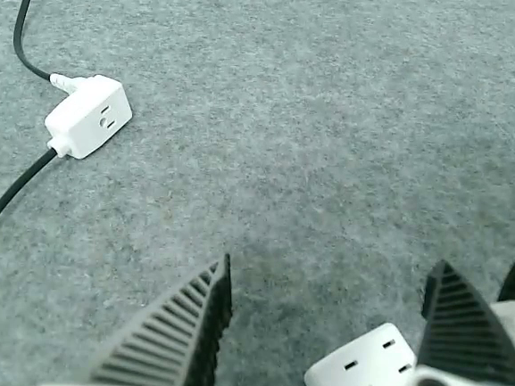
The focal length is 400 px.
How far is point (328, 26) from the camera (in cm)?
38.8
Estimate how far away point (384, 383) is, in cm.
18.1
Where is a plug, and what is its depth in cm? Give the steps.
Position in the image: (88, 118)
Edge pixels: (50, 147), (119, 83)
Span in pixels = √((119 - 50)² + (147 - 83)²) = 94 px
Physical span ≈ 5.8 cm
Distance = focal length × physical span / span in pixels = 400 × 5.8 / 94 = 24.7 cm
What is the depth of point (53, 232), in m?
0.23
